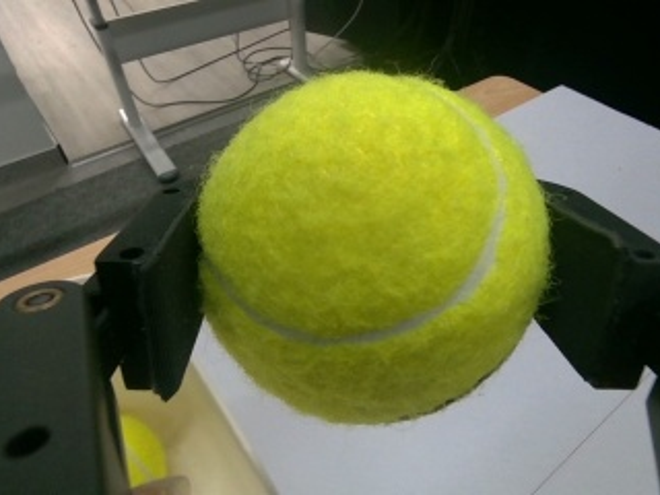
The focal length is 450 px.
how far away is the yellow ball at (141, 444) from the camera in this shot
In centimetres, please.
around 23.7 cm

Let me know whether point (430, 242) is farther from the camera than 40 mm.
yes

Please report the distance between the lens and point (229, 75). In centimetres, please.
around 211.8 cm

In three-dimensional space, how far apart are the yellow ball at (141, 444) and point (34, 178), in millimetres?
around 1683 mm

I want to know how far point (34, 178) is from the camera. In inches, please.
around 62.3 in

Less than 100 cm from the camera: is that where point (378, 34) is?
no

